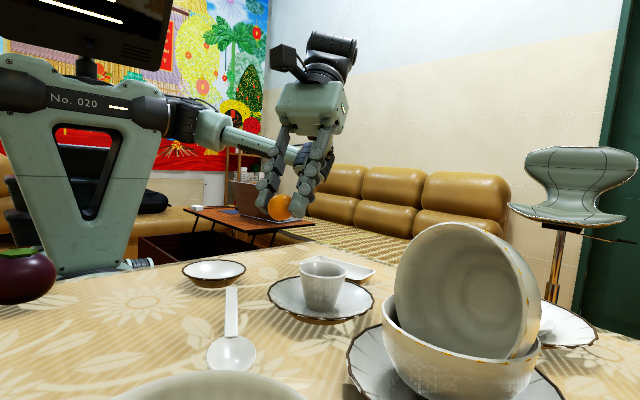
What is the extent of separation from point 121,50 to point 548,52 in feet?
7.461

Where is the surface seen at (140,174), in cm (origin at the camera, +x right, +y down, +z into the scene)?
(-40.8, -5.8, 73.3)

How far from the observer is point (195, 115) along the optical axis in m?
0.796

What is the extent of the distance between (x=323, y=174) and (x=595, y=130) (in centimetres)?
188.1

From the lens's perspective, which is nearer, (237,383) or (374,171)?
(237,383)

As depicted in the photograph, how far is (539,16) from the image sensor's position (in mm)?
1973

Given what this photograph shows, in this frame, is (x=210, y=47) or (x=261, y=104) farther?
(x=261, y=104)

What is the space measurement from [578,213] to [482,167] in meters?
0.806

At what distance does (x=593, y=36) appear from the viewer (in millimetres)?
1798

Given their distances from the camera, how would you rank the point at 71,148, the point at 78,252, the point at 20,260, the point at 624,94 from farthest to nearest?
the point at 624,94 → the point at 71,148 → the point at 78,252 → the point at 20,260

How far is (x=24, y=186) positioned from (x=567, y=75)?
2471 millimetres

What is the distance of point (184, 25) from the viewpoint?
3099 mm

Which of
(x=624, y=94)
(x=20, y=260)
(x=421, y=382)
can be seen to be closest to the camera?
(x=421, y=382)

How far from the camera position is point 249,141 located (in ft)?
2.599

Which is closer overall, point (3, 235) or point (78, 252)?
point (78, 252)

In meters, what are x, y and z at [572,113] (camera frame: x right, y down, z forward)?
(1.464, -0.501, 1.870)

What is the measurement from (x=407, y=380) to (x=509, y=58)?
8.003ft

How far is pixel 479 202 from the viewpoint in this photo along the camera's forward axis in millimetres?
1890

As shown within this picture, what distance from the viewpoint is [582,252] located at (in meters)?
1.845

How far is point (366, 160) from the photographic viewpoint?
289.3 centimetres

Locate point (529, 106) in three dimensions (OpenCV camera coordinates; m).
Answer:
(1.310, -0.585, 2.016)

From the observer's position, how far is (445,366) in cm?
18.9

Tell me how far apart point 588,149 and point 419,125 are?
3.760ft
